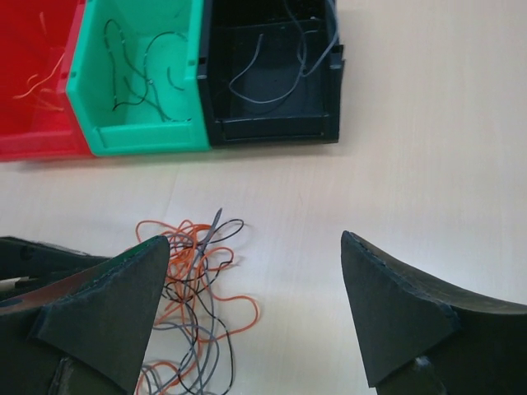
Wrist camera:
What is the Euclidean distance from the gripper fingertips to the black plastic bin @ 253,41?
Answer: 296 mm.
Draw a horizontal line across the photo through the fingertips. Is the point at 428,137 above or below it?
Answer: Above.
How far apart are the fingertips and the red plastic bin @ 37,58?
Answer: 406 mm.
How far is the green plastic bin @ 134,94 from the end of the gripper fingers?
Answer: 298 mm.
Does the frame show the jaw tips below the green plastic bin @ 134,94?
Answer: Yes.
